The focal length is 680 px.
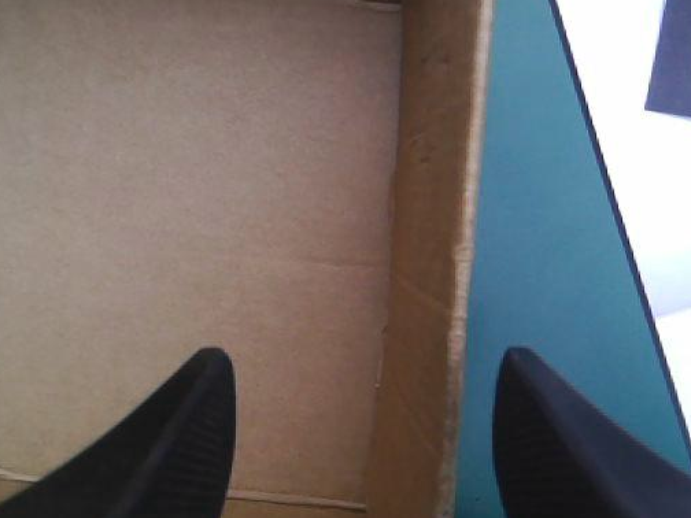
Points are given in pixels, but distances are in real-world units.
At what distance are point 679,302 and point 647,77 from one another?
0.270ft

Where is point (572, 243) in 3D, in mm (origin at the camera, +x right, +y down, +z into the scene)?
(80, -6, 238)

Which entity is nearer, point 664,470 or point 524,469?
point 664,470

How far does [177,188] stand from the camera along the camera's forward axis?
0.236 meters

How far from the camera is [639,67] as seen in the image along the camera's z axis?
243 mm

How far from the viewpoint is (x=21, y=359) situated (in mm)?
241

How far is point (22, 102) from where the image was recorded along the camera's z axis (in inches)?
9.30

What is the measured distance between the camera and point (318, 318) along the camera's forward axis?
9.34 inches

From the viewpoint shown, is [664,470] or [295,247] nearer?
[664,470]

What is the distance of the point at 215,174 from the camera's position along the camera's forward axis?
0.235 m

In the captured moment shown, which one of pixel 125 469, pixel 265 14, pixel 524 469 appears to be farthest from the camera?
pixel 265 14

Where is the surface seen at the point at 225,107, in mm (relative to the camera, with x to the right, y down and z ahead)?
(-42, -53, 234)

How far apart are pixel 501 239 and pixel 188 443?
0.164 m

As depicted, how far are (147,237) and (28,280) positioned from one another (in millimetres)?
44

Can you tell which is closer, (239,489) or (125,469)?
(125,469)

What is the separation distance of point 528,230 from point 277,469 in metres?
0.121

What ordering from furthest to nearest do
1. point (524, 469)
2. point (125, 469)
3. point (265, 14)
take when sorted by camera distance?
point (265, 14) > point (524, 469) > point (125, 469)

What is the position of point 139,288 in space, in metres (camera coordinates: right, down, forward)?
(-0.072, 0.010, 0.238)

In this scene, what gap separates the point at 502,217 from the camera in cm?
23.7

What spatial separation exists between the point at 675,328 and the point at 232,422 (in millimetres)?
187

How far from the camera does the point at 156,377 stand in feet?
0.788

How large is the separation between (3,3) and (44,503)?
0.216m

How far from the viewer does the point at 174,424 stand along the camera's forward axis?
9.3 cm
